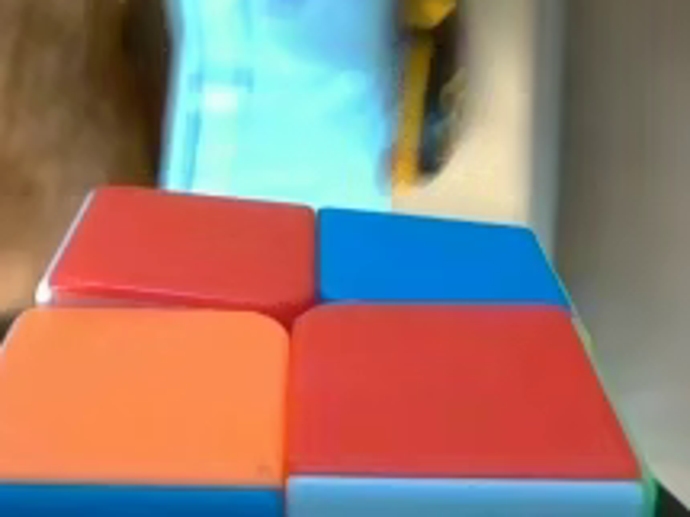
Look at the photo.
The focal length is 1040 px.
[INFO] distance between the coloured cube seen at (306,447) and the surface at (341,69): 13.4cm.
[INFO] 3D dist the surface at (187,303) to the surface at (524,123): 18.1cm.
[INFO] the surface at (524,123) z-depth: 26.0cm.
